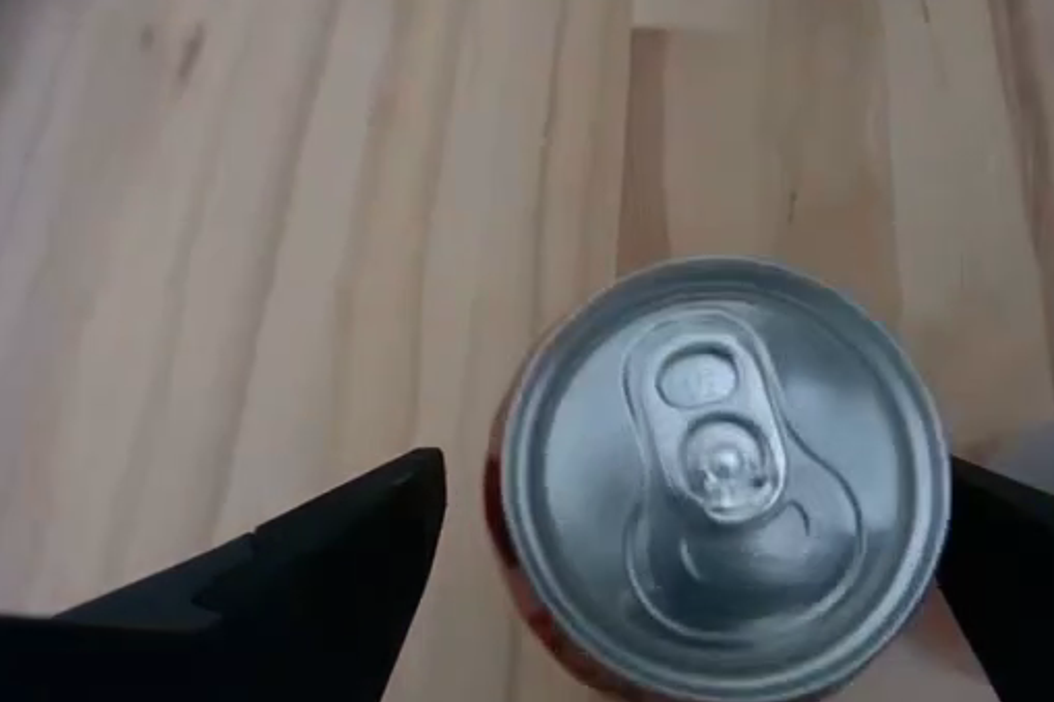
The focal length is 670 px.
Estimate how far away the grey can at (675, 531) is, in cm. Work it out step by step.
Actual span ~ 5.9 cm
Opposite edges: (555, 652), (880, 327)
Apparent span = sqrt((880 - 555)**2 + (652 - 327)**2) = 460 px
Depth = focal length * actual span / apparent span = 670 * 5.9 / 460 = 8.6 cm
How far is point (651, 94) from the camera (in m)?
0.240
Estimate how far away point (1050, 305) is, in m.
0.215
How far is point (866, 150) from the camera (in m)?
0.232
